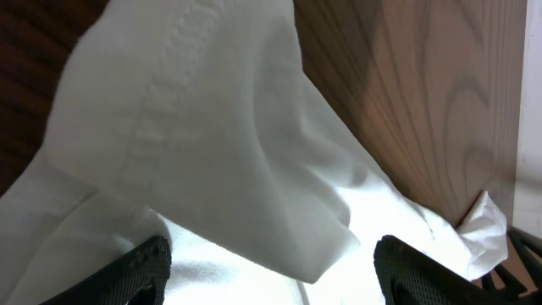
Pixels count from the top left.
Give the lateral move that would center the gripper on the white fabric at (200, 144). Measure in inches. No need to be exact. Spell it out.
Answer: left: one inch
